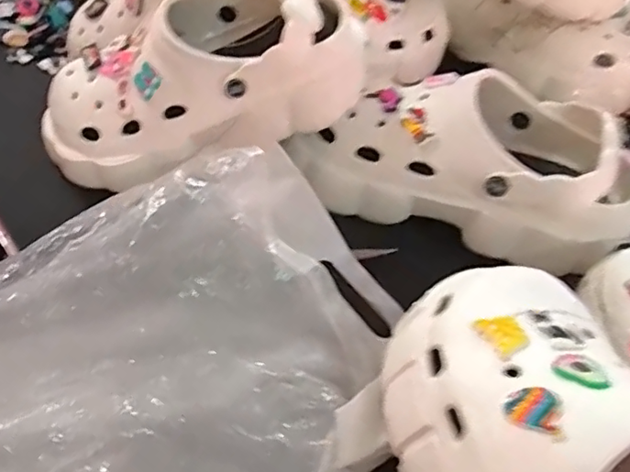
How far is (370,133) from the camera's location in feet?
1.50

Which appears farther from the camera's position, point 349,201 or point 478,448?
point 349,201

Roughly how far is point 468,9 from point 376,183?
28.3 cm

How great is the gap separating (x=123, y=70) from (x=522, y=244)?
32.8cm

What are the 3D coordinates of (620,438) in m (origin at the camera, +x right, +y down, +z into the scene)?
(0.123, 0.085, 0.254)

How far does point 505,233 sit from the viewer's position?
43.8cm

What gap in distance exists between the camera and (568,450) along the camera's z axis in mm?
258

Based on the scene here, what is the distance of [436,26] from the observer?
1.948 ft

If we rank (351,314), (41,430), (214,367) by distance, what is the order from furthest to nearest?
(351,314), (214,367), (41,430)

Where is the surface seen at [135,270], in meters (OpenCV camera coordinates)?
(-0.128, 0.024, 0.370)

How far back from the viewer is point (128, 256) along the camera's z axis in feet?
1.20

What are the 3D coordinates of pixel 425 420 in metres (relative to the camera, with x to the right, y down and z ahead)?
(0.057, 0.099, 0.306)

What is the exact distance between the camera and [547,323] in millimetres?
323

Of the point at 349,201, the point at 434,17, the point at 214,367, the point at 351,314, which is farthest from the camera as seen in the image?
the point at 434,17

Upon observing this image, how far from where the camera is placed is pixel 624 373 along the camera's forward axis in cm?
29.9

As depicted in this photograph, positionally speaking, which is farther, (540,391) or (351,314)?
(351,314)

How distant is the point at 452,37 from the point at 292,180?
0.33 metres

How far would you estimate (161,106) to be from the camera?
413 mm

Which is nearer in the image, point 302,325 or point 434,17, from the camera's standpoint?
point 302,325

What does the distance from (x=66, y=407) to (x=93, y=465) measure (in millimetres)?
34

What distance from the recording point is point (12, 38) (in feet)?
1.92

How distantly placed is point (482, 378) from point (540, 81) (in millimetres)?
377

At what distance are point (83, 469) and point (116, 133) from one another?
0.862ft
